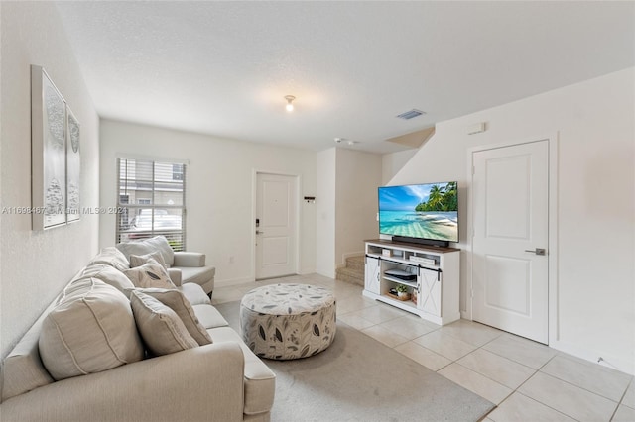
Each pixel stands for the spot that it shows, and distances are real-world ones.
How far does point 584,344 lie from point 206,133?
200 inches

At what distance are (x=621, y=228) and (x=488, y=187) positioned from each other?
1109mm

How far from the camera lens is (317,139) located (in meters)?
4.65

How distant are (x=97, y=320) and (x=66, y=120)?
138cm

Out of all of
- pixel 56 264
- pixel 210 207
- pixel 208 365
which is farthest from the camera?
pixel 210 207

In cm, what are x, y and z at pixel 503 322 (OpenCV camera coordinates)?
(202, 121, 302)

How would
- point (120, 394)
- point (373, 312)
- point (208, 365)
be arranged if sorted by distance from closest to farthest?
point (120, 394) → point (208, 365) → point (373, 312)

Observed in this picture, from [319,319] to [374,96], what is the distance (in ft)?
7.47

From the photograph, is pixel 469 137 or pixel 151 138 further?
pixel 151 138

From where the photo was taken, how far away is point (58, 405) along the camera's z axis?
37.6 inches

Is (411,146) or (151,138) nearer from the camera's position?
(151,138)

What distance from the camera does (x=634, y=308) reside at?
2.23 metres

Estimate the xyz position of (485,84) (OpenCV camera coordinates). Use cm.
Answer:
(157, -118, 260)

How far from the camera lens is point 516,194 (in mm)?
2932

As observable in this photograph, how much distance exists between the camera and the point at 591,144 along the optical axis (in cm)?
246

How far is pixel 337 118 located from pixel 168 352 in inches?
122

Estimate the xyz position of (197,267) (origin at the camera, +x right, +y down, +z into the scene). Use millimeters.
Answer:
(-1602, 764, 3725)

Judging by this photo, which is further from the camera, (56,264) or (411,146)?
(411,146)

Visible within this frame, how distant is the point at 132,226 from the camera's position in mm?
3906

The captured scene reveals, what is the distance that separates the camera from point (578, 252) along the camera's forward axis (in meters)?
2.51

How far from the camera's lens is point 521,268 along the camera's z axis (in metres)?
2.90

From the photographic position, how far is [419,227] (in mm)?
3721

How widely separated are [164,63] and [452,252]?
11.4ft
